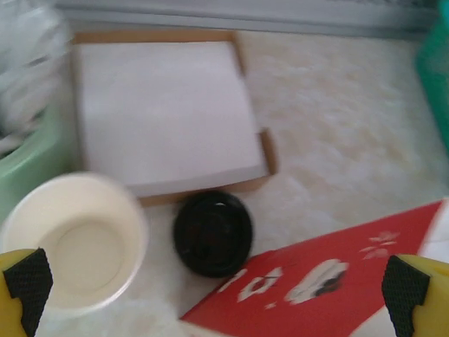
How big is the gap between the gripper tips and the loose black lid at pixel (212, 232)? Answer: 29.0 cm
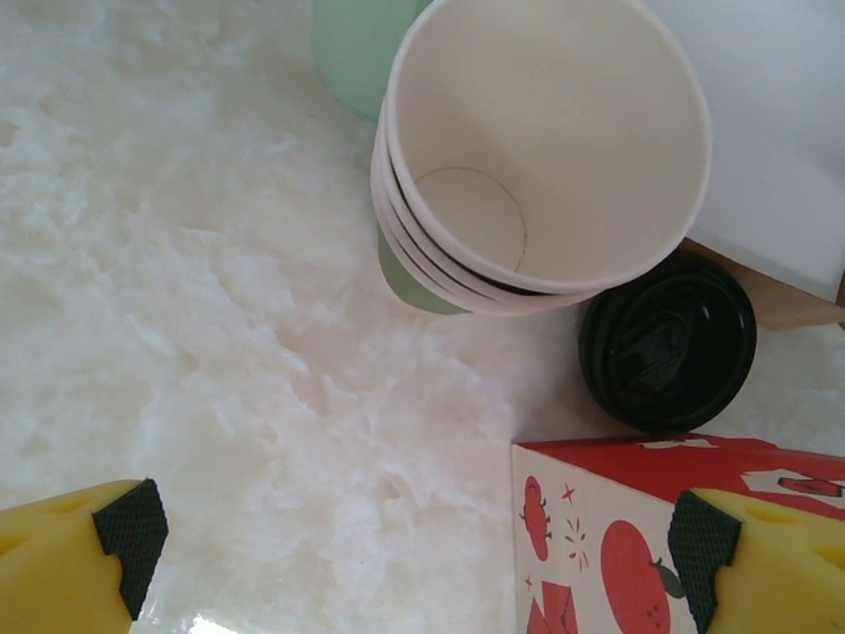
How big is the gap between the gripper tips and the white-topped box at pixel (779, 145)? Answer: 30.6 cm
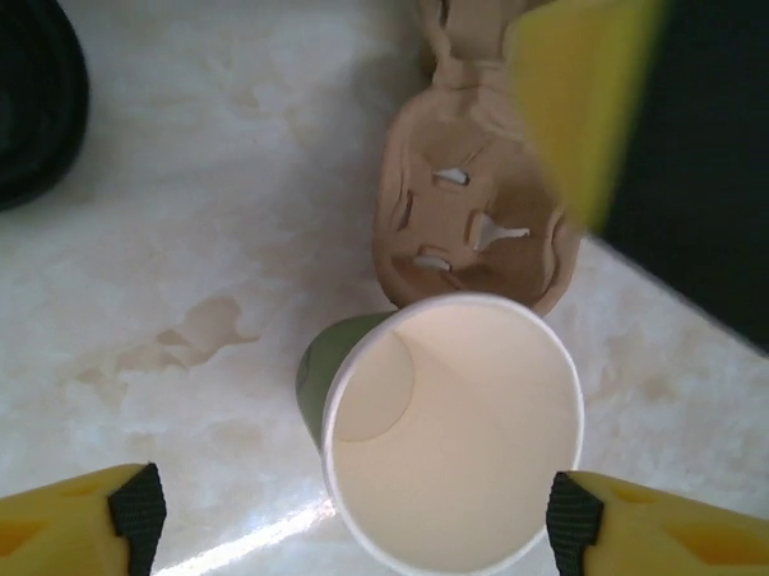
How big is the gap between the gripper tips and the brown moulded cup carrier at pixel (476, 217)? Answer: 20.7 cm
